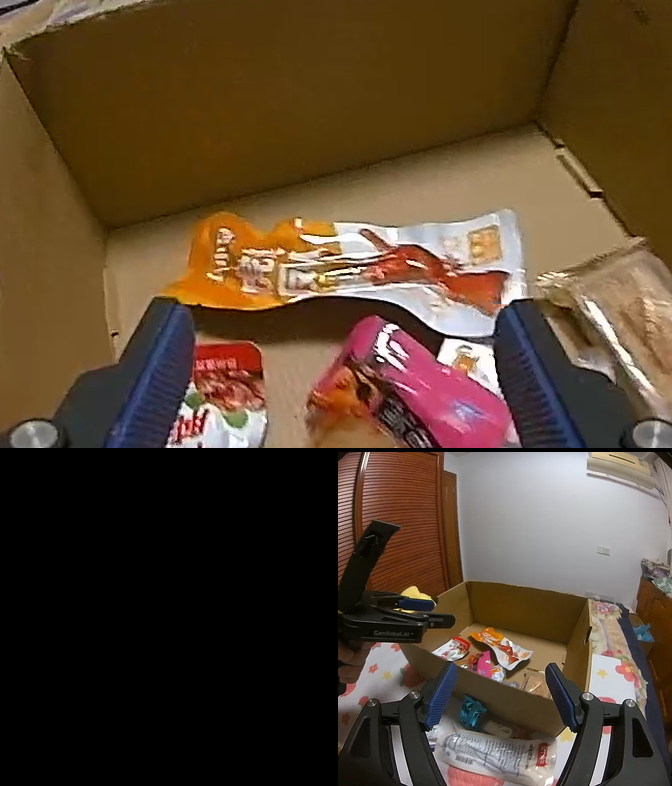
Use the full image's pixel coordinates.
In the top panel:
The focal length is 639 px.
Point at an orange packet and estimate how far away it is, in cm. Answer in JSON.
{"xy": [351, 262], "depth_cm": 29.2}
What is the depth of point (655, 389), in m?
0.23
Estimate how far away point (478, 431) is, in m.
0.22
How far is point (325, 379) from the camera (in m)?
0.24
